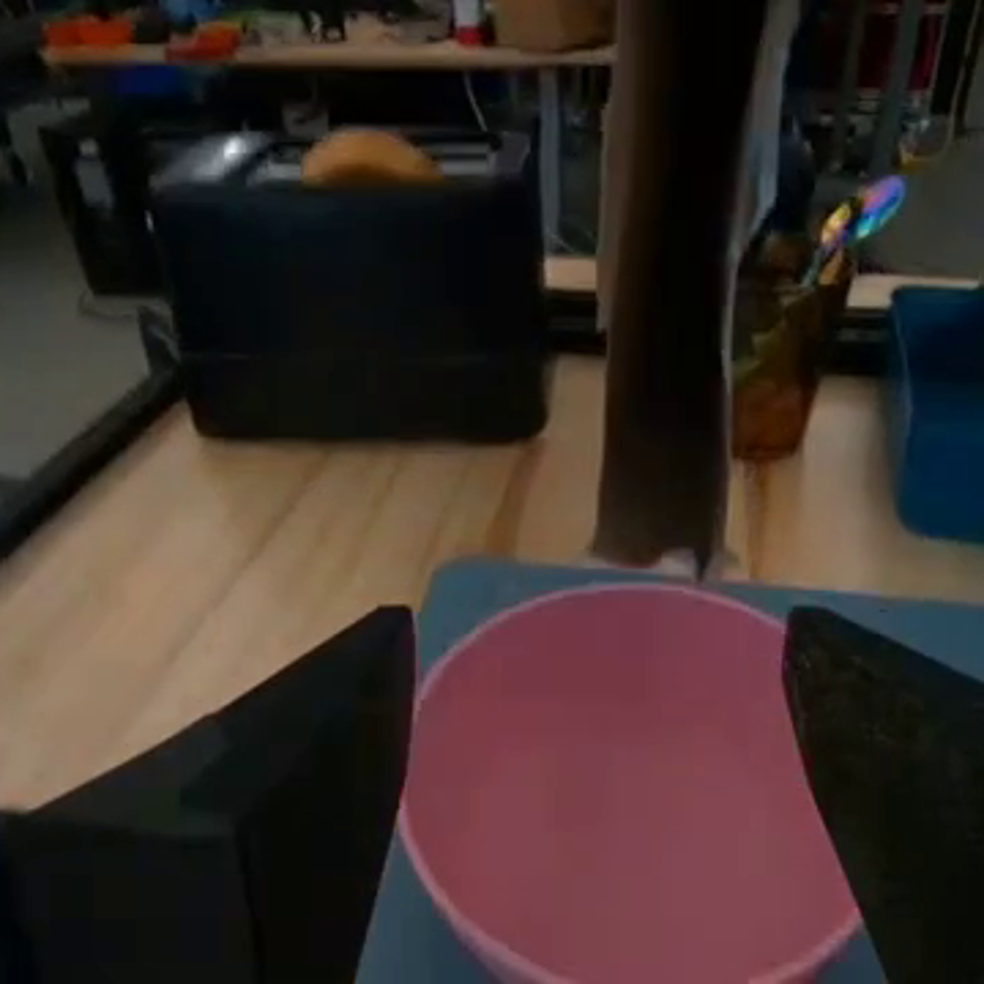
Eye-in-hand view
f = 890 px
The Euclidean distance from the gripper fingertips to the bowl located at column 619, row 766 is 223 mm.
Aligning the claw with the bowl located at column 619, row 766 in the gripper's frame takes 19 mm to the right and 143 mm down.
